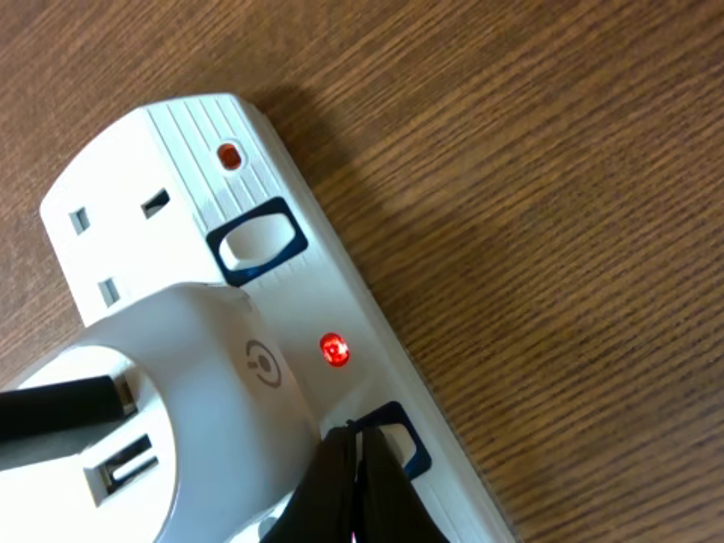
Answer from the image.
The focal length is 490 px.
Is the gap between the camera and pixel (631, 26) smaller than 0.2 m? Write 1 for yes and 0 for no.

1

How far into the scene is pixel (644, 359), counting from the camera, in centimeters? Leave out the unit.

10.5

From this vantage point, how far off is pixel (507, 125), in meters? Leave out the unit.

0.119

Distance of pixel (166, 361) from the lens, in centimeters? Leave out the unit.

7.7

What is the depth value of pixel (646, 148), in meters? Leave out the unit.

0.108

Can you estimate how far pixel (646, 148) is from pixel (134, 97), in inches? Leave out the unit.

5.9

